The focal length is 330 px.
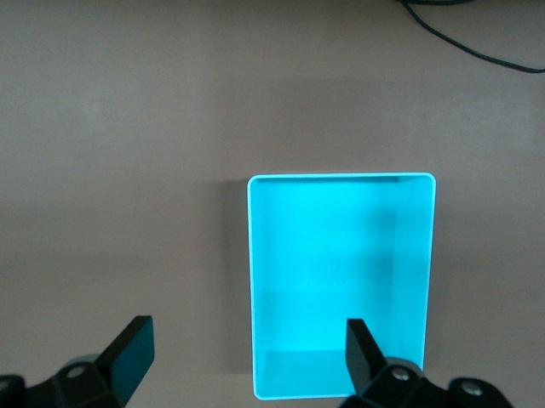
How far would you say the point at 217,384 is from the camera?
0.568m

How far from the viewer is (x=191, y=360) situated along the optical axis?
1.838 feet

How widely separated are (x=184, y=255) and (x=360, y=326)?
437 mm

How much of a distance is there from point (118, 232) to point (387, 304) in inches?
17.96

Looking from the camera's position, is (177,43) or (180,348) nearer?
(177,43)

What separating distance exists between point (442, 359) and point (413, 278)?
207 millimetres

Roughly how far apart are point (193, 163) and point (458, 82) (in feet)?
1.399

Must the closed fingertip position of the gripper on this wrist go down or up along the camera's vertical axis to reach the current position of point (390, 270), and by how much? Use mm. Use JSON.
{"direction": "down", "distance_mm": 48}

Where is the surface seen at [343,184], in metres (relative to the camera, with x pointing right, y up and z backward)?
(0.108, 0.032, -0.519)

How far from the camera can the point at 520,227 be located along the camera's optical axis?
53.7cm

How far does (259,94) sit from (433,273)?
15.93 inches

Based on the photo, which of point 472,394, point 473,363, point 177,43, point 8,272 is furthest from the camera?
point 473,363

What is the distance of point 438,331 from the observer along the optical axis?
56.2cm

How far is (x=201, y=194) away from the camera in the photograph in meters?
0.518

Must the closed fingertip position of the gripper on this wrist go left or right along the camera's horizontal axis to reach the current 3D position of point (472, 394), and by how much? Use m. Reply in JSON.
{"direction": "right", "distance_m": 0.067}

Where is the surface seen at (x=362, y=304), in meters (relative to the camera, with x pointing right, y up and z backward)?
(0.146, -0.166, -0.548)

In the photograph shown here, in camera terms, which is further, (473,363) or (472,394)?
(473,363)

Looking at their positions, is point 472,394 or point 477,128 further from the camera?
point 477,128

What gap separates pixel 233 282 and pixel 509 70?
0.544 m

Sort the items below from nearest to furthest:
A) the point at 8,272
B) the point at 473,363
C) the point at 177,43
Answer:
the point at 177,43 < the point at 8,272 < the point at 473,363

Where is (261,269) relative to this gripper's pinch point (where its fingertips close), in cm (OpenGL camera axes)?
(-1.1, -4.3, -36.5)

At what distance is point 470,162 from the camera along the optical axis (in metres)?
0.520

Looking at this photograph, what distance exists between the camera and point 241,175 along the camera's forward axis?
515 mm

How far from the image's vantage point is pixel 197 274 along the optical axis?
53.8 centimetres

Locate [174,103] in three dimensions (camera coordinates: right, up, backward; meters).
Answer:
(-0.151, 0.155, -0.497)

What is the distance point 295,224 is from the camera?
1.726ft

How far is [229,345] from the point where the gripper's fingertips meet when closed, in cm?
43.7
